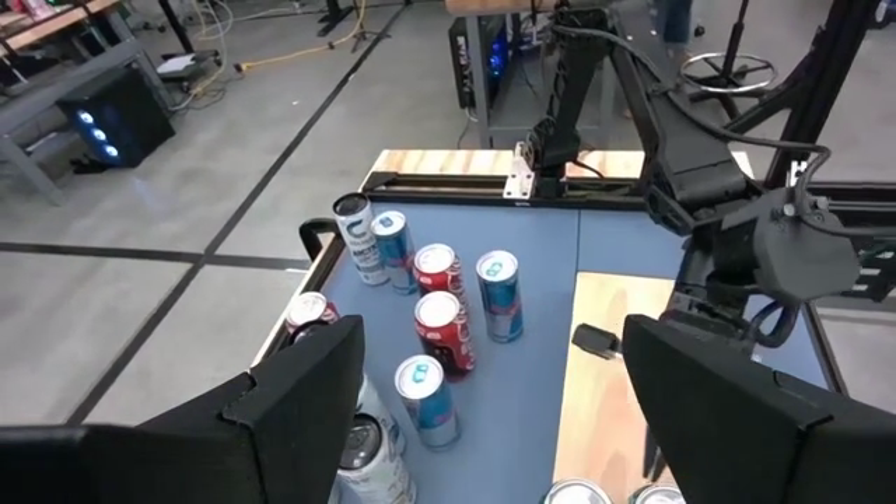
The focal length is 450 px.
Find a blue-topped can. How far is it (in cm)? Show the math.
Pixel: (496, 265)
Edges: (482, 298), (519, 294)
Span in the image = √((519 - 482)² + (298 - 294)²) = 37 px
Actual span ≈ 4.9 cm
Depth = focal length · actual span / span in the image = 450 · 4.9 / 37 = 59.6 cm
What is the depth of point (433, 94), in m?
2.996
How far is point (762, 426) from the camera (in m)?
0.064
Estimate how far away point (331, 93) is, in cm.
330.6
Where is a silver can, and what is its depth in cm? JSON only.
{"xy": [374, 475], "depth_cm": 40.1}
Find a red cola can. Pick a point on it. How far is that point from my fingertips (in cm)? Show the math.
Where the fingertips would meet: pixel (493, 333), depth ≈ 11.0 cm
Red cola can: pixel (440, 314), depth ≈ 55.2 cm
Ahead = object depth - fingertip depth = 55.2 - 11.0 = 44.2 cm
Right of the fingertips ≈ -2.4 cm
Down from the fingertips ≈ 5.4 cm
Total distance = √(ahead² + right² + down²) = √(44.2² + (-2.4)² + 5.4²) = 44.6 cm
